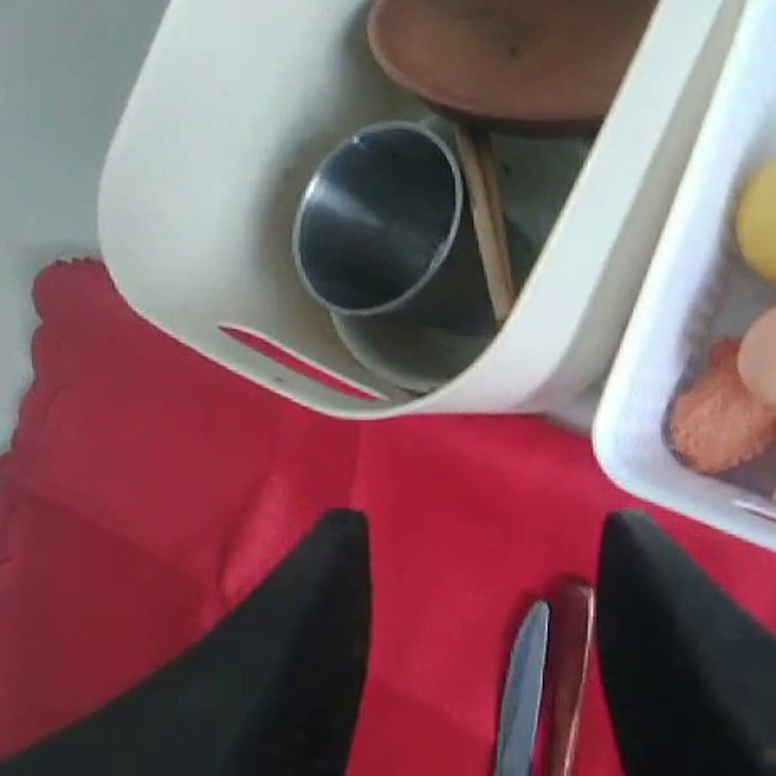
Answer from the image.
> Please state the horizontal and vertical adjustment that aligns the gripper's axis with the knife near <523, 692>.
18 mm right and 188 mm down should do it.
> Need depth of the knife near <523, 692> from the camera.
Its depth is about 350 mm.
